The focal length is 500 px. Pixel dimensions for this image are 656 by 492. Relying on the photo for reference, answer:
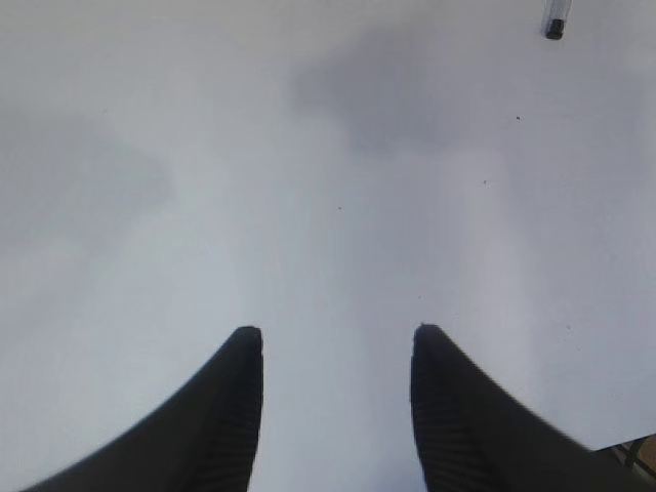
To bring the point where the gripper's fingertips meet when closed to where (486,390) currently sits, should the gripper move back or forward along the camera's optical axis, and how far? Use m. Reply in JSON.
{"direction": "back", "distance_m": 0.032}

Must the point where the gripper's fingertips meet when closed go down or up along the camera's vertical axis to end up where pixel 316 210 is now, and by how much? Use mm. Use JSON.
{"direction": "up", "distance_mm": 42}

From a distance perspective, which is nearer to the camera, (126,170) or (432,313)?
(126,170)

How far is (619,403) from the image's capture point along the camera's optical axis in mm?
309

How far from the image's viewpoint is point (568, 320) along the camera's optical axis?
301 millimetres

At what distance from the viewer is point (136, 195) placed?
269mm

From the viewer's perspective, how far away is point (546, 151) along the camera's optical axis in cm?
29.2

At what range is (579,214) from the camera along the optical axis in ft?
0.975

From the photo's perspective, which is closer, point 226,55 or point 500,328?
point 226,55

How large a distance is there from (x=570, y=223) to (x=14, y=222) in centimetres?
30.6

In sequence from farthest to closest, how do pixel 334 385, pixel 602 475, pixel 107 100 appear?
pixel 334 385
pixel 107 100
pixel 602 475

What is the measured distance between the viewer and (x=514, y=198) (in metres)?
0.292

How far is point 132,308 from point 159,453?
8.68 inches

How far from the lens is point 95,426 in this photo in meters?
0.277

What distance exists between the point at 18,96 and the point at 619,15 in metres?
0.330

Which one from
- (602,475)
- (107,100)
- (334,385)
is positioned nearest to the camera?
(602,475)

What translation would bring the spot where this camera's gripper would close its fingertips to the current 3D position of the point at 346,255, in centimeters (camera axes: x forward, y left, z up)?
(16.4, -0.8, 1.7)

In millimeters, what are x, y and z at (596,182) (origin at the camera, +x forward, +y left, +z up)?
(297, -156, 27)

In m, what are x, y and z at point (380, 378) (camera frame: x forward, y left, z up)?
(0.292, -0.030, -0.087)

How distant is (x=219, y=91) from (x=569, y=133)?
199 millimetres

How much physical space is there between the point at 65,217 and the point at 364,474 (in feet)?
0.719

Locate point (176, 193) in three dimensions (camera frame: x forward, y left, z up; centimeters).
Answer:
(27.1, 8.2, 1.9)

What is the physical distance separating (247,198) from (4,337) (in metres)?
0.146

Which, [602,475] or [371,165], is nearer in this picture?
[602,475]

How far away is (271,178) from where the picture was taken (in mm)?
276

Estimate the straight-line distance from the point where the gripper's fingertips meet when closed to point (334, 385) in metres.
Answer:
0.179

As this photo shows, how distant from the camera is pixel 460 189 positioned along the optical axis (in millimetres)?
288
